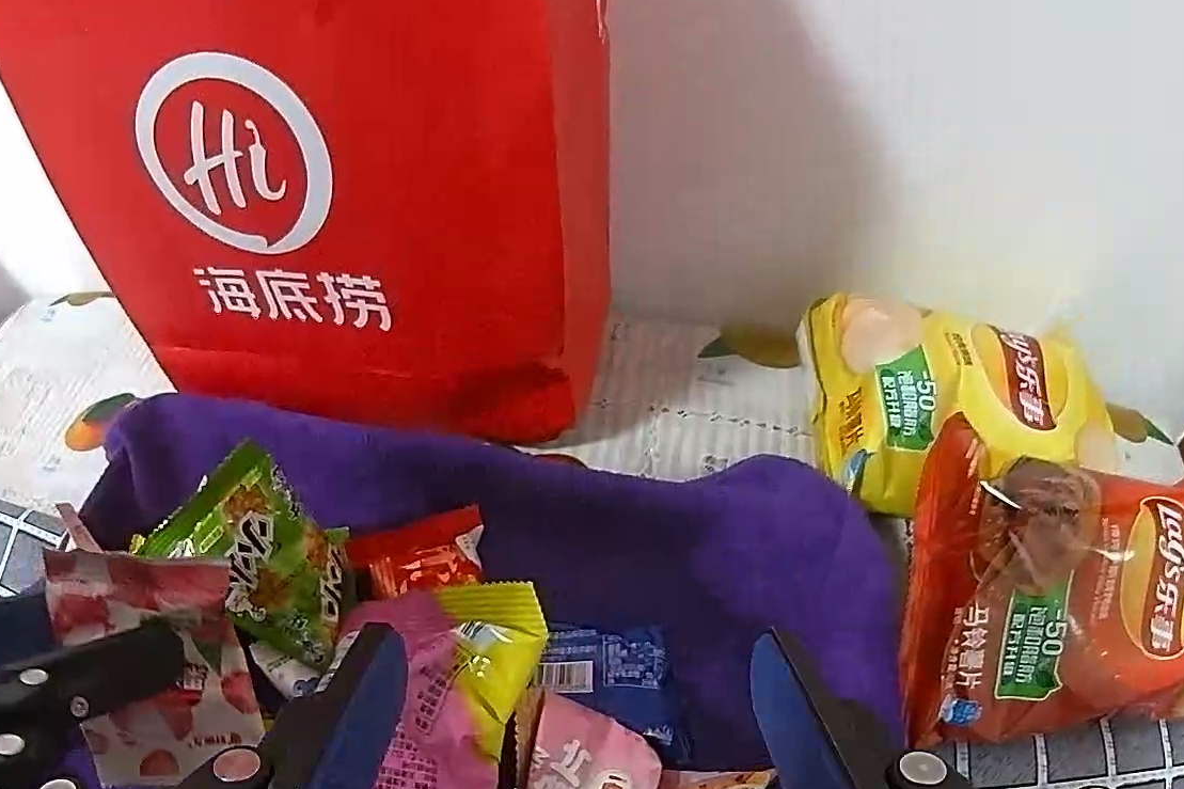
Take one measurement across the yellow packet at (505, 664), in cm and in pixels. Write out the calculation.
Real span ≈ 2.3 cm
Edges: (453, 677), (541, 656)
Span in the image = sqrt((541 - 453)^2 + (677 - 656)^2) = 90 px
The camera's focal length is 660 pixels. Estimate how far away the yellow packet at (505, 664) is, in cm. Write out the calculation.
Depth = focal length * real span / span in the image = 660 * 2.3 / 90 = 16.9 cm
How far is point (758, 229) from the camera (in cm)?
31.0
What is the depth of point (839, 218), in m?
0.296
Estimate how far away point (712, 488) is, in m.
0.245
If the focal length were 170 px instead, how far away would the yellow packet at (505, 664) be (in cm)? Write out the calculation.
Depth = focal length * real span / span in the image = 170 * 2.3 / 90 = 4.3 cm
